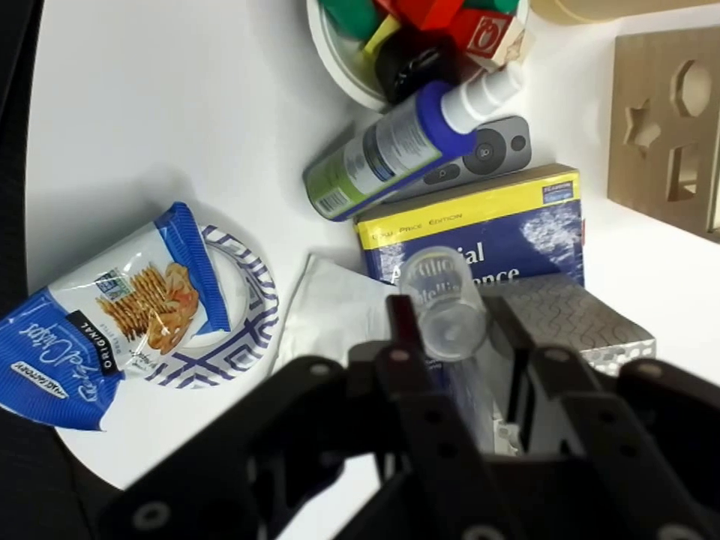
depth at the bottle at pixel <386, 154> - 351 millimeters
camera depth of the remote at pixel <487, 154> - 467 millimeters
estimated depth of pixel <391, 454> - 106 millimeters
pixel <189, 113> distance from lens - 429 millimeters
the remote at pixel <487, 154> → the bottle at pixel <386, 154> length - 148 millimeters
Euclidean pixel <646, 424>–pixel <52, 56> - 447 millimeters
